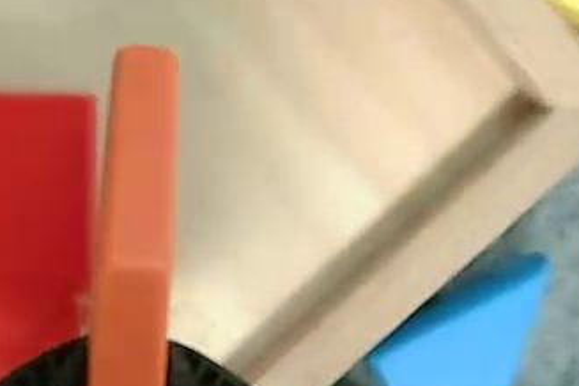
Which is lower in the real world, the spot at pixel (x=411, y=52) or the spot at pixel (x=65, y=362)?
the spot at pixel (x=411, y=52)
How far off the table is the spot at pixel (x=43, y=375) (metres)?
0.030 meters
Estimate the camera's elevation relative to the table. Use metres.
0.137 meters
